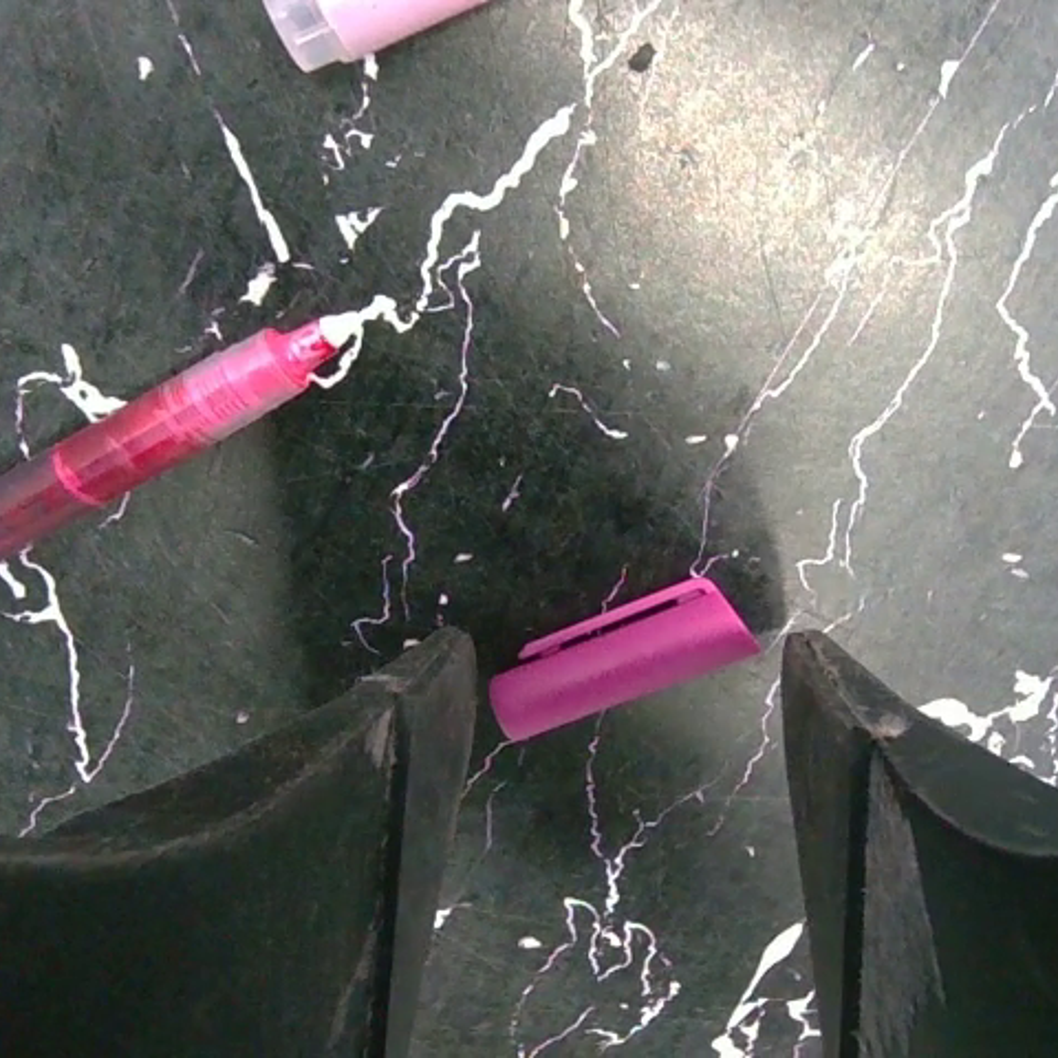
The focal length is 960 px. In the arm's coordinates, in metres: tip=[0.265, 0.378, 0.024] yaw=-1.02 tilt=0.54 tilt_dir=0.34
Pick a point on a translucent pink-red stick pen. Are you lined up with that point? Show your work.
Translucent pink-red stick pen: pixel (25, 508)
Where the gripper would land: (623, 651)
Offset right in the picture ≈ -0.080 m
Offset up in the picture ≈ 0.029 m
Picture right, in the arm's axes = (cos(yaw), sin(yaw)) = (cos(-1.02), sin(-1.02)) = (0.523, -0.852)
Picture up, in the arm's axes = (-sin(yaw), cos(yaw)) = (0.852, 0.523)
Move = offset right × picture right + offset up × picture up = -0.080 × (0.523, -0.852) + 0.029 × (0.852, 0.523) = (-0.017, 0.083) m
Target = tip + move = (0.265, 0.378) + (-0.017, 0.083) = (0.248, 0.461) m
Distance to move = √((-0.017)² + 0.083²) = 0.085 m
Lined up (within 0.02 m)? 0.085 ≥ 0.02, so no
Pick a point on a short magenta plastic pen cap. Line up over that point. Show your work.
Short magenta plastic pen cap: pixel (627, 657)
Where the gripper would land: (623, 651)
Offset right in the picture ≈ 0.001 m
Offset up in the picture ≈ -0.001 m
Picture right, in the arm's axes = (cos(yaw), sin(yaw)) = (cos(-1.02), sin(-1.02)) = (0.523, -0.852)
Picture up, in the arm's axes = (-sin(yaw), cos(yaw)) = (0.852, 0.523)
Move = offset right × picture right + offset up × picture up = 0.001 × (0.523, -0.852) + (-0.001) × (0.852, 0.523) = (0.000, -0.001) m
Target = tip + move = (0.265, 0.378) + (0.000, -0.001) = (0.265, 0.377) m
Distance to move = √(0.000² + (-0.001)²) = 0.001 m
Lined up already (within 0.02 m)? 0.001 < 0.02, so yes
